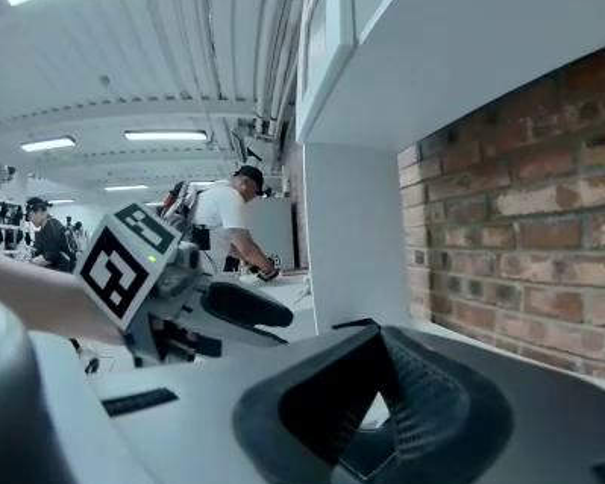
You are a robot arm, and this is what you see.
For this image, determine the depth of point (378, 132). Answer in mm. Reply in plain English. Looking through the camera, point (378, 132) is about 403 mm away.
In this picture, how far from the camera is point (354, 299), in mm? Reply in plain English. In this image, the depth of point (354, 299) is roughly 490 mm.
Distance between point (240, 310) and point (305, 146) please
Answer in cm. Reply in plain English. Straight-line distance, point (240, 310) to point (305, 146): 35.3 cm.
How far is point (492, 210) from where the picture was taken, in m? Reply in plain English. The distance from the camera to point (492, 210) is 0.318 m.
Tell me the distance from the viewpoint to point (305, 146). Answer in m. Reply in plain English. Along the camera's viewing axis, point (305, 146) is 0.468 m out.
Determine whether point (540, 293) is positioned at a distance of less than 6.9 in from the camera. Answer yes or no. no
